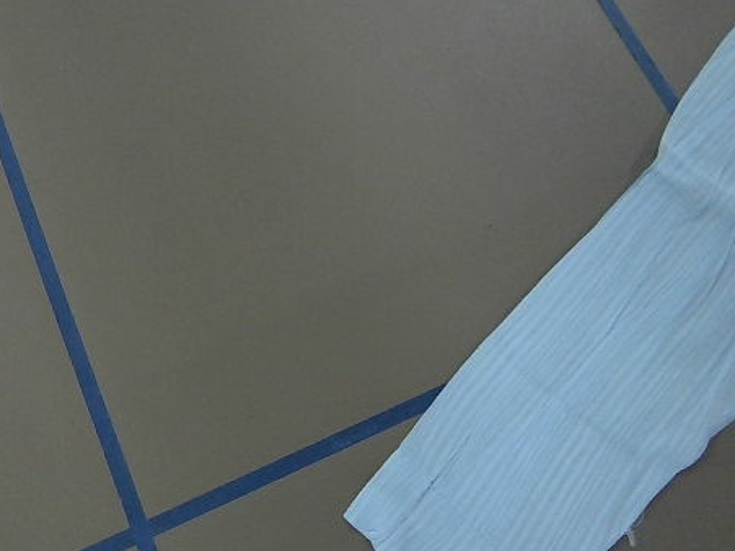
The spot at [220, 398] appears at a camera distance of 0.44 meters.
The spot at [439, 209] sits 0.47 meters from the camera.
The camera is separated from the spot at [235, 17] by 0.51 meters.
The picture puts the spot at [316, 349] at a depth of 0.45 meters.
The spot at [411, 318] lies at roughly 0.46 meters from the camera.
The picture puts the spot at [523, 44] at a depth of 0.51 meters.
